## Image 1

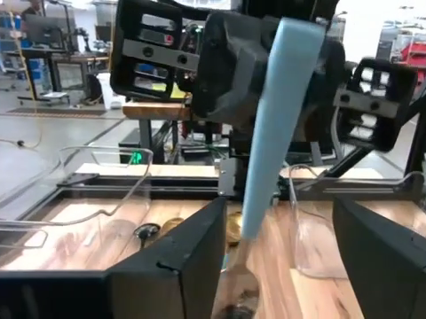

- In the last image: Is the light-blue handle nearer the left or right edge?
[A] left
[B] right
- B
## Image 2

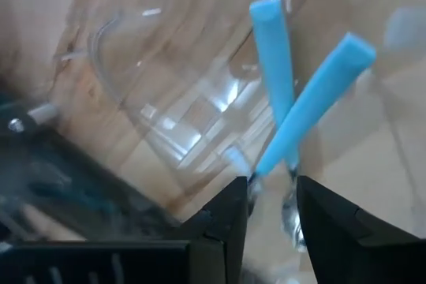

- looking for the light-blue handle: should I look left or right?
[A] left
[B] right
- B
